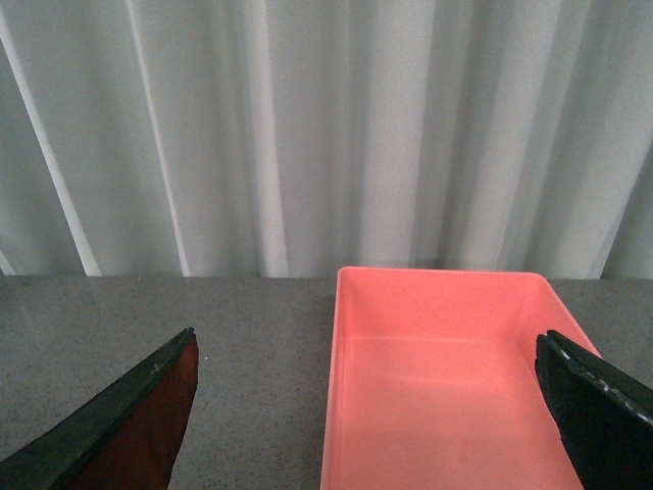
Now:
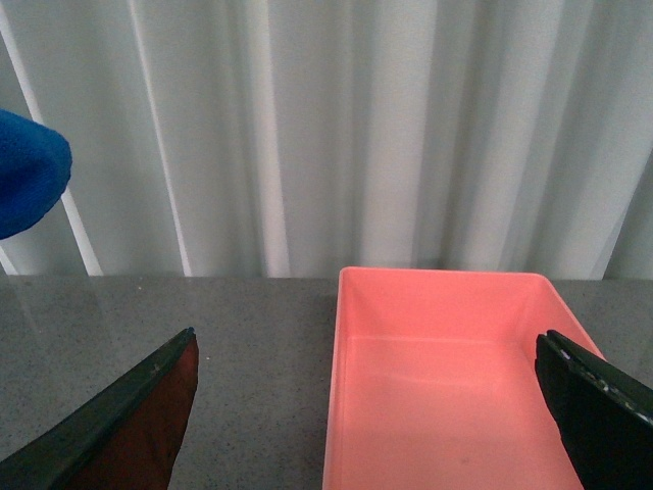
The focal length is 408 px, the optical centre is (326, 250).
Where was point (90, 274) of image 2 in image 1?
[88, 274]
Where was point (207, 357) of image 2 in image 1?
[206, 357]
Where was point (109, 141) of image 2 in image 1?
[107, 141]
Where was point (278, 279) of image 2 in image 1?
[276, 279]
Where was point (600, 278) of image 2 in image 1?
[598, 277]
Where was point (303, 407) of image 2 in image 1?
[302, 407]
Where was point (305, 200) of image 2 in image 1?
[303, 200]
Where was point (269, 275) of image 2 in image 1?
[268, 274]
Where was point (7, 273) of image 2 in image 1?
[5, 273]
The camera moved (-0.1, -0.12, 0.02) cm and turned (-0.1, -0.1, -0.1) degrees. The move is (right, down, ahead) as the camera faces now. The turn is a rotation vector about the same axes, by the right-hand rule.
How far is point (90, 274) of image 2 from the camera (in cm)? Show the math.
Same point in image 1: (88, 274)
Lens distortion: small
With the camera's turn undone = (88, 274) rotated by (0.1, 0.1, 0.1) degrees = (89, 273)
Shift in x = 89 - 90 = -1 px, too small to triangulate
Depth ≈ 68.4 cm
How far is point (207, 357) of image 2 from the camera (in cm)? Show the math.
Same point in image 1: (206, 357)
Lens distortion: small
With the camera's turn undone = (206, 357) rotated by (0.1, 0.1, 0.1) degrees = (207, 356)
Shift in y = 356 - 357 = -1 px, too small to triangulate
Depth ≈ 51.2 cm
